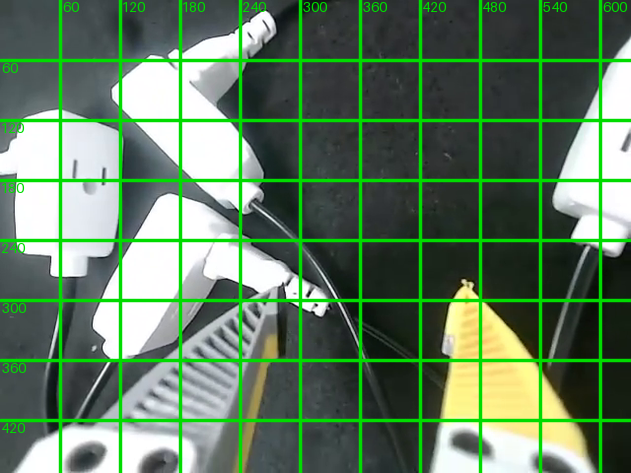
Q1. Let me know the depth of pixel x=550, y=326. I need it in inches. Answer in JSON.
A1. {"value_in": 4.9}

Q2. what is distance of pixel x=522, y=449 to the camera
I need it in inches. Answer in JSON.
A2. {"value_in": 2.8}

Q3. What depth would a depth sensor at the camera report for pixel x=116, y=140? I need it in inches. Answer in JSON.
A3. {"value_in": 6.6}

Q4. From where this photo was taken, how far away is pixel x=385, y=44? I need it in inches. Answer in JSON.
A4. {"value_in": 5.9}

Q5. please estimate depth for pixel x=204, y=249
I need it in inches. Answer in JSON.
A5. {"value_in": 5.2}

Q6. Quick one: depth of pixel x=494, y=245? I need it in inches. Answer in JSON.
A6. {"value_in": 5.2}

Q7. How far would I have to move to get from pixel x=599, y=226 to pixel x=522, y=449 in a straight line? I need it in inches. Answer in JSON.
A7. {"value_in": 2.8}

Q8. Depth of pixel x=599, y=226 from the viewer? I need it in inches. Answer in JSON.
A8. {"value_in": 4.5}

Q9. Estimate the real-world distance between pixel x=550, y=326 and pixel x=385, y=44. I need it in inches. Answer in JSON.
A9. {"value_in": 4.0}

